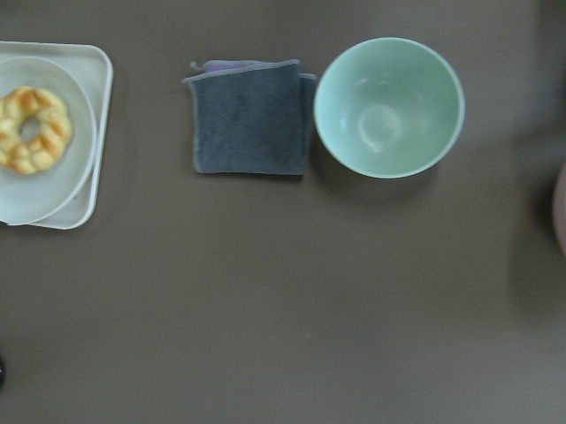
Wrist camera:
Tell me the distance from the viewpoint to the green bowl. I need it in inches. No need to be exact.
17 inches

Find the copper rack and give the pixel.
copper rack not visible

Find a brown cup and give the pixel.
no brown cup in view

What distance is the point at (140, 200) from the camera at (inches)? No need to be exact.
18 inches

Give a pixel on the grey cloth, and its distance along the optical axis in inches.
(249, 117), 18 inches

